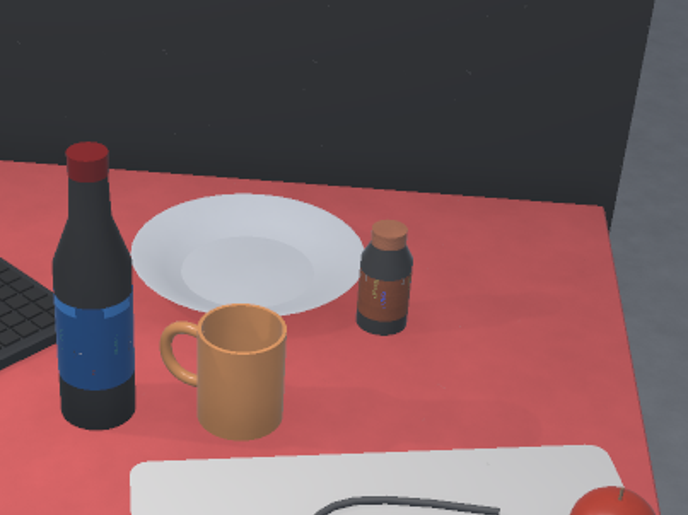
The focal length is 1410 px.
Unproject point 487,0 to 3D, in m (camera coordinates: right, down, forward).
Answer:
(0.132, -0.239, 1.338)

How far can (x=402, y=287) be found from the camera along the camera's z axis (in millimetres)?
1208

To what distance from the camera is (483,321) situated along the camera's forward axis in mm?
1258

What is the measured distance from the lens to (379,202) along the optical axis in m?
1.428

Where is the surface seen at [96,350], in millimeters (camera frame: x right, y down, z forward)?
(-186, 70, 1053)

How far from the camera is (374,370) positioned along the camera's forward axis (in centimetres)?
118.5

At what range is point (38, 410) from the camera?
3.644ft

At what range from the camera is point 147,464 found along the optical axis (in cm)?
106.2

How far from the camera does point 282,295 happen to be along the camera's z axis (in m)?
1.265

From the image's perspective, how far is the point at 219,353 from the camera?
1.055m

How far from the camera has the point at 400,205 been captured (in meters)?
1.424
